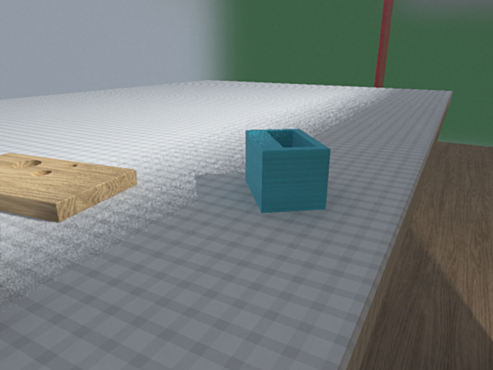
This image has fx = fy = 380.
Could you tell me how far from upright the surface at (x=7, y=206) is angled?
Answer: 0°.
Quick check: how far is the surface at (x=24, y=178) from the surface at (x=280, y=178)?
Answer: 6.8 inches.
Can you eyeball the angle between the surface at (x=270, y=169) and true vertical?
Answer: 0°.
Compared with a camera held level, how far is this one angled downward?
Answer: 19°.
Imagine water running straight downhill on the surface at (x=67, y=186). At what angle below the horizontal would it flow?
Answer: 0°.
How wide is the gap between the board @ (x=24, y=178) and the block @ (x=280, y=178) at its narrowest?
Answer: 3.2 inches.
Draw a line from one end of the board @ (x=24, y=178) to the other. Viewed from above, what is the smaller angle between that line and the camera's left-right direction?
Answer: 21°.
